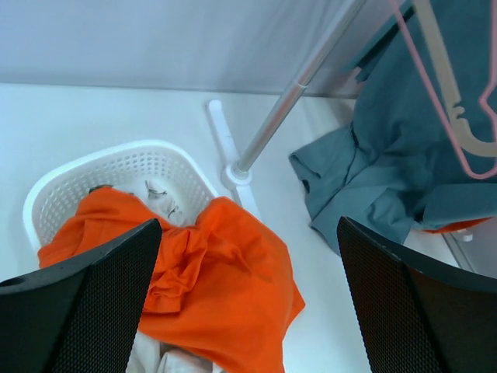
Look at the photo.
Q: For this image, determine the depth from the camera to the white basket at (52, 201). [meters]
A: 0.416
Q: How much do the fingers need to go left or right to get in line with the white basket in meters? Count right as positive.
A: -0.273
